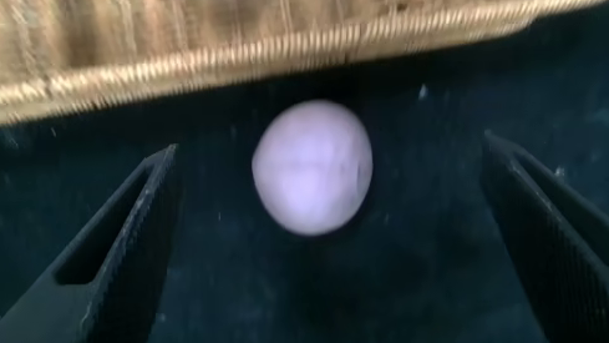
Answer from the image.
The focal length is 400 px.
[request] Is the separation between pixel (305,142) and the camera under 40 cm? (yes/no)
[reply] Yes
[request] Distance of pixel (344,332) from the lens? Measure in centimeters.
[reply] Approximately 25.4 cm
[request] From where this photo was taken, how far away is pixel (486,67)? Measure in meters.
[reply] Approximately 0.251 m
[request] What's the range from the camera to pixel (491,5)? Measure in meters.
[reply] Approximately 0.180 m
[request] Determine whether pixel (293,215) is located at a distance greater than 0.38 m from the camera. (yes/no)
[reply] No
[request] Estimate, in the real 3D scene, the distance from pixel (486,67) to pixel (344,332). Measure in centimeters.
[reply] Approximately 18.8 cm
